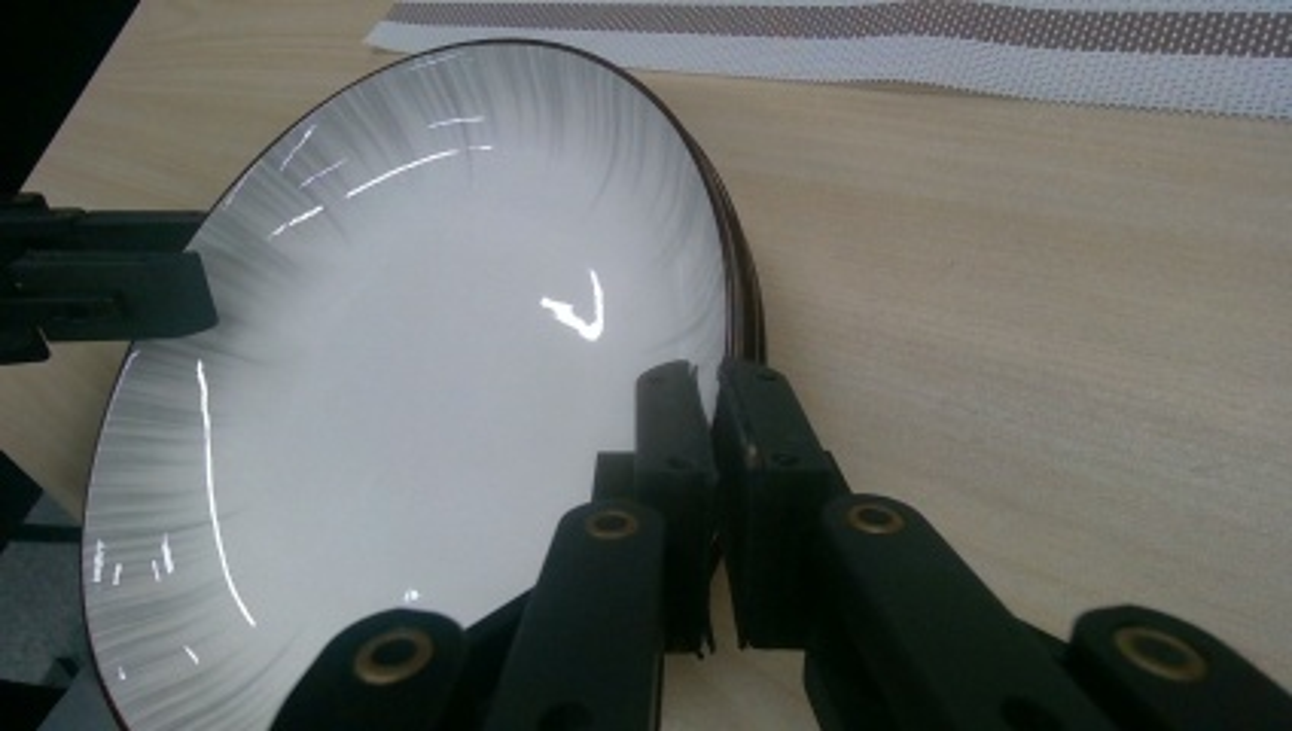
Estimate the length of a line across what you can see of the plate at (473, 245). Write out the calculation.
Real size: about 19.3 cm
Edge pixels: (95, 655), (667, 112)
Size in pixels = sqrt((667 - 95)^2 + (655 - 112)^2) = 789 px
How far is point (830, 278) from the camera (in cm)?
16.3
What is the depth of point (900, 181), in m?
0.163
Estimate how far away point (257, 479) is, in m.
0.197
